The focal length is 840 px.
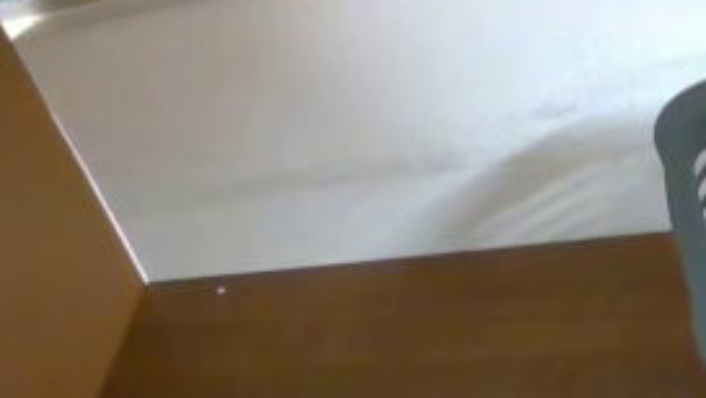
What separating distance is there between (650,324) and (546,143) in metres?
0.20

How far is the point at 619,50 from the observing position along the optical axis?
0.76 m

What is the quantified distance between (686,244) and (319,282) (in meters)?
0.53

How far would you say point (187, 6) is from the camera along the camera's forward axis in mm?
790

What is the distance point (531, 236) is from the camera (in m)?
0.92

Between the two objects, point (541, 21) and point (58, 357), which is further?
point (58, 357)

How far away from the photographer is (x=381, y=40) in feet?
2.58

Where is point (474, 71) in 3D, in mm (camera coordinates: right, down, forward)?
(114, -121, 795)

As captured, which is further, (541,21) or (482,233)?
(482,233)

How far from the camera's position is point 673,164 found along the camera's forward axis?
1.842ft

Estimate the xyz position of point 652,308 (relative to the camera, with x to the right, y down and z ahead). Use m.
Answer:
(0.284, 0.104, 0.817)

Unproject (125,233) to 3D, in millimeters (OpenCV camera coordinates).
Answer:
(-274, 42, 1001)

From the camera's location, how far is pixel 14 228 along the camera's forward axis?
0.81m

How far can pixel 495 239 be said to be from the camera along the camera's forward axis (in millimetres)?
930

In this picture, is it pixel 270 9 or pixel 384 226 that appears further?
pixel 384 226

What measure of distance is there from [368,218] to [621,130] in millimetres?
281

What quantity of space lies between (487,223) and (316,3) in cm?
30.9

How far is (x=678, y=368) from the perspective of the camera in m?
0.76

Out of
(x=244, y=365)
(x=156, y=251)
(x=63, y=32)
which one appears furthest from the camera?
(x=156, y=251)

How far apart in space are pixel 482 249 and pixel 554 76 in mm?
231

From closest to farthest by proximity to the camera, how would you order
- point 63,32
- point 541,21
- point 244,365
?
point 541,21 → point 63,32 → point 244,365

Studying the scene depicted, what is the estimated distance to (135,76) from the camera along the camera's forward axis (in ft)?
2.79

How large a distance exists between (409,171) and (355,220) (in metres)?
0.09
